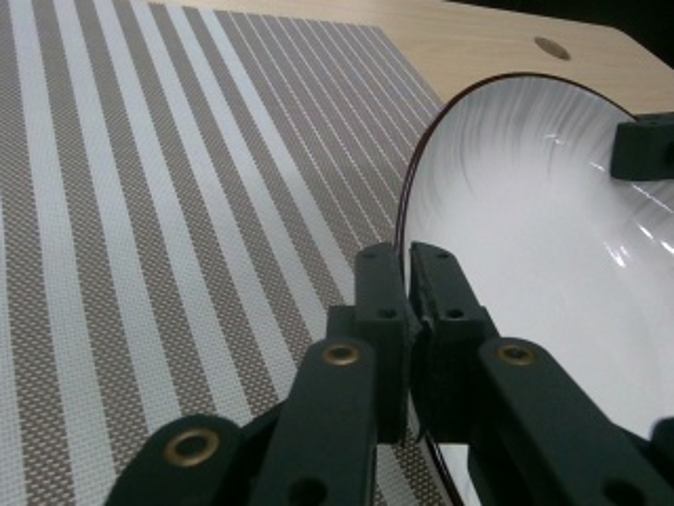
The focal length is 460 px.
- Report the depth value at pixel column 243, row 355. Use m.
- Roughly 0.183 m
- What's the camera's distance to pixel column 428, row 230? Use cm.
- Roughly 14.2 cm
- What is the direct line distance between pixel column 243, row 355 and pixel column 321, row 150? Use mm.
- Roughly 143 mm
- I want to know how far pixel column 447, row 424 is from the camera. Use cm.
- Roughly 7.8 cm
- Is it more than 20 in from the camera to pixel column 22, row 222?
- No
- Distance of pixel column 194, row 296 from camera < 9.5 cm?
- No
